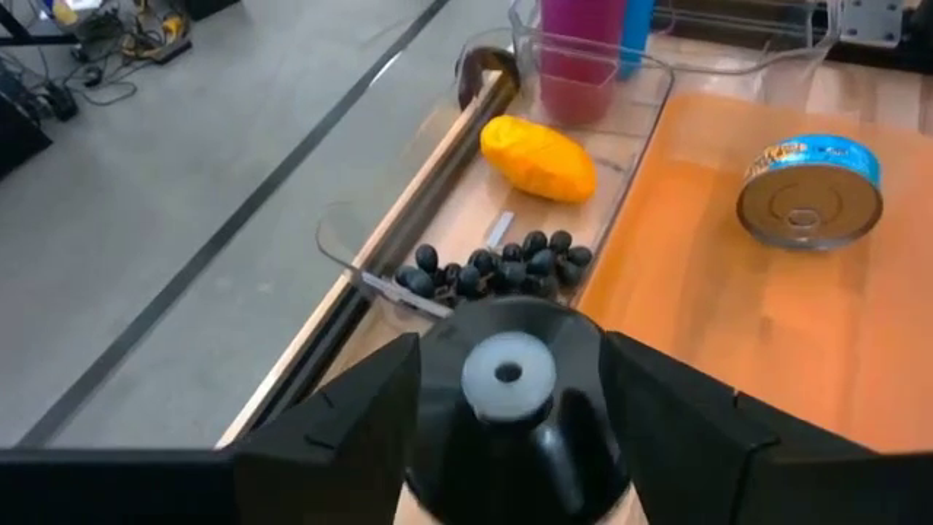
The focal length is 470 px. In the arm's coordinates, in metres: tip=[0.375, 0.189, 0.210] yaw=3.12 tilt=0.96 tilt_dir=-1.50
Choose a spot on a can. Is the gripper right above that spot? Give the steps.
Can: pixel (808, 209)
Where the gripper would land: (514, 351)
Error right in the picture ≈ 0.207 m
Error up in the picture ≈ 0.178 m
Picture right, in the arm's axes = (cos(yaw), sin(yaw)) = (cos(3.12), sin(3.12)) = (-1.000, 0.022)
Picture up, in the arm's axes = (-sin(yaw), cos(yaw)) = (-0.022, -1.000)
Move = error right × picture right + error up × picture up = 0.207 × (-1.000, 0.022) + 0.178 × (-0.022, -1.000) = (-0.211, -0.173) m
New position = tip + move = (0.375, 0.189) + (-0.211, -0.173) = (0.164, 0.016) m
Length of the move = √((-0.211)² + (-0.173)²) = 0.273 m
Lined up (within 0.02 m)? 0.273 ≥ 0.02, so no
